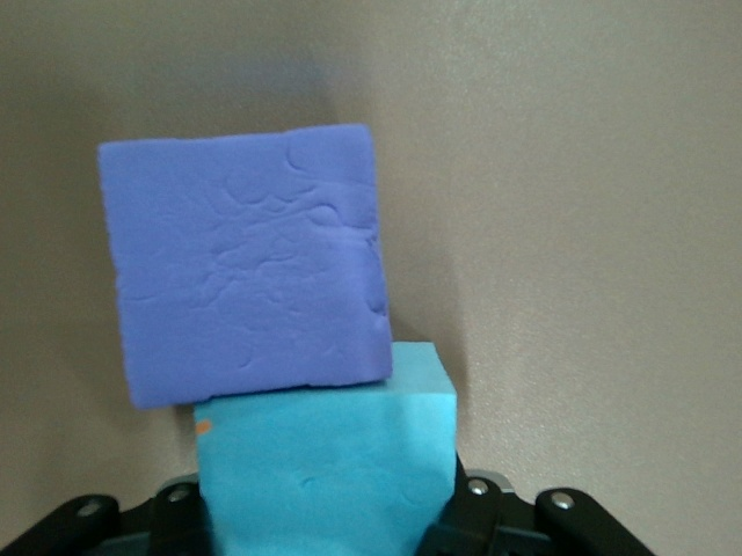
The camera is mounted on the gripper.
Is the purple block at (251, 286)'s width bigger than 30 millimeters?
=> Yes.
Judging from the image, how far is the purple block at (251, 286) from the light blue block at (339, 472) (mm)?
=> Looks like 46 millimeters.
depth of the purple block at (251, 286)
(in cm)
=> Maybe 9.5 centimeters.
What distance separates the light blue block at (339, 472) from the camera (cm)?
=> I'd estimate 10.0 centimeters.
